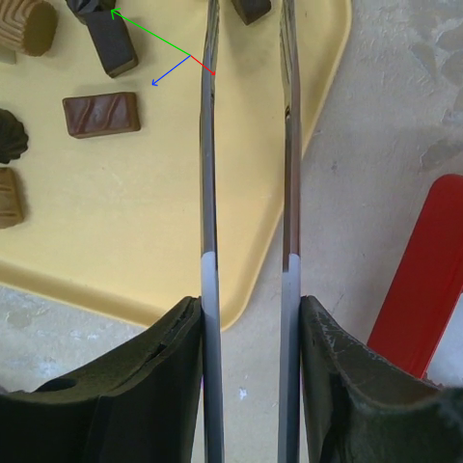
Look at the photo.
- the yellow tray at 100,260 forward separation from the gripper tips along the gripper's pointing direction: 7.1 centimetres
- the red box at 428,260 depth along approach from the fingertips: 6.0 centimetres
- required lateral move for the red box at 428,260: Right
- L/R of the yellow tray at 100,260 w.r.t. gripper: Left
